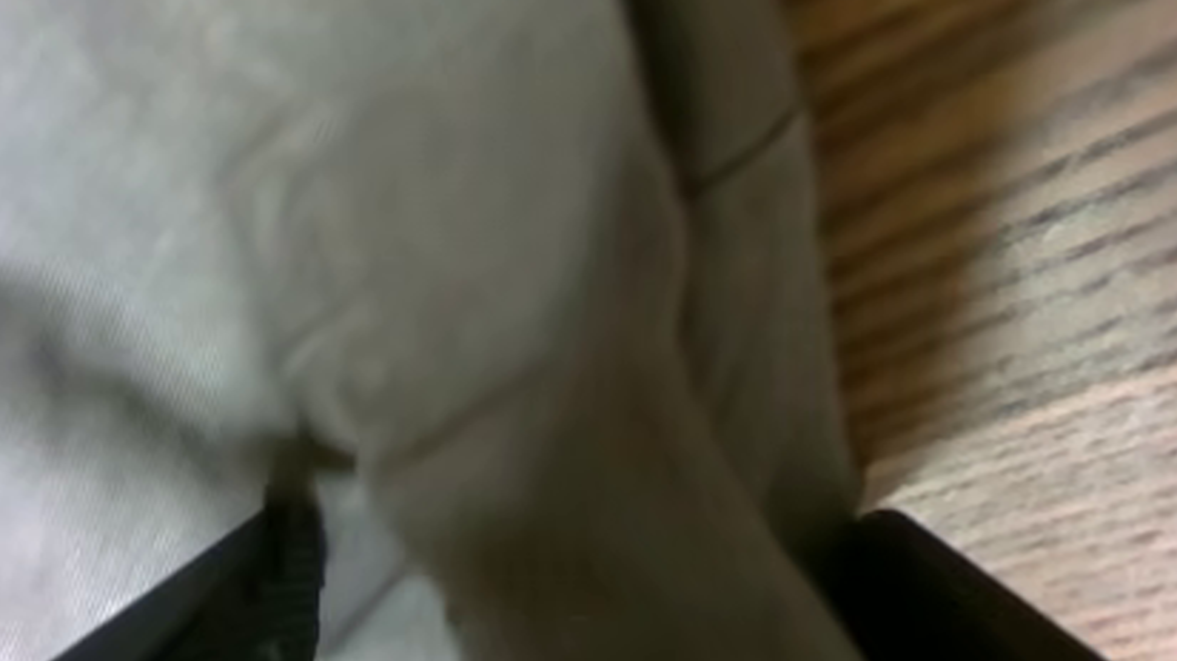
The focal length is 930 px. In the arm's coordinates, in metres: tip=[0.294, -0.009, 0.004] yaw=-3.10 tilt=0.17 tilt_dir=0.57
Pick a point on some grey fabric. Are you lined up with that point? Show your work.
Grey fabric: at (183, 175)
Spot straight below the gripper: (577, 557)
Error right in the picture ≈ -0.037 m
Error up in the picture ≈ 0.039 m
Picture right, in the arm's axes = (cos(yaw), sin(yaw)) = (cos(-3.10), sin(-3.10)) = (-0.999, -0.042)
Picture up, in the arm's axes = (-sin(yaw), cos(yaw)) = (0.042, -0.999)
Move = error right * picture right + error up * picture up = -0.037 * (-0.999, -0.042) + 0.039 * (0.042, -0.999) = (0.039, -0.037) m
Target = tip + move = (0.294, -0.009) + (0.039, -0.037) = (0.333, -0.046) m
Length of the move = sqrt(0.039^2 + (-0.037)^2) = 0.054 m
Lined up (within 0.02 m)? 0.054 >= 0.02, so no
